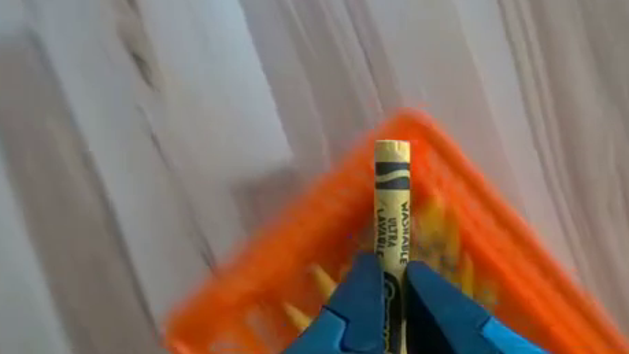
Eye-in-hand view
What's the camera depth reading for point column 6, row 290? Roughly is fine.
225 millimeters.
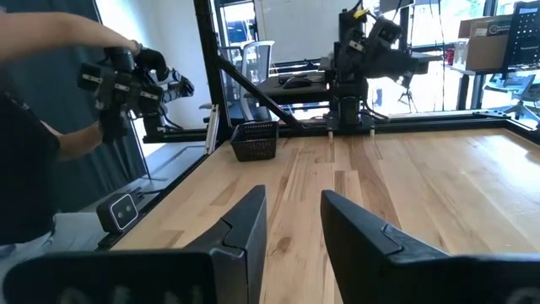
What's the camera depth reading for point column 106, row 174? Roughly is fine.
2305 millimeters.
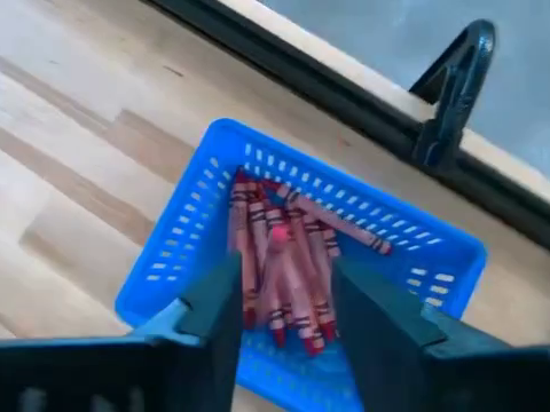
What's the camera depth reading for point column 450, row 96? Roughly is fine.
223 millimeters.
